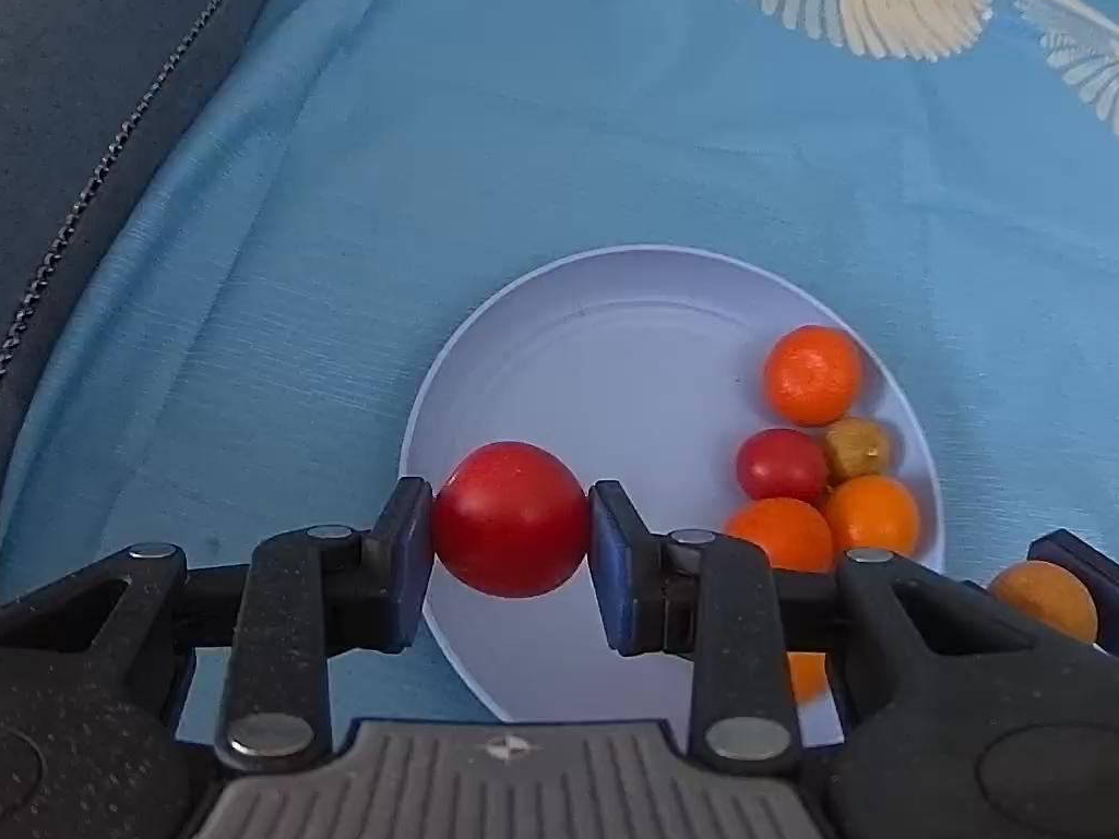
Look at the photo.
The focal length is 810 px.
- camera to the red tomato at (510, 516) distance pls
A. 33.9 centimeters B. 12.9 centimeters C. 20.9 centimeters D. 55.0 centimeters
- B
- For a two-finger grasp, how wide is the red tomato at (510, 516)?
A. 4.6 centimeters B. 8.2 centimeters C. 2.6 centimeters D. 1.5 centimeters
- C
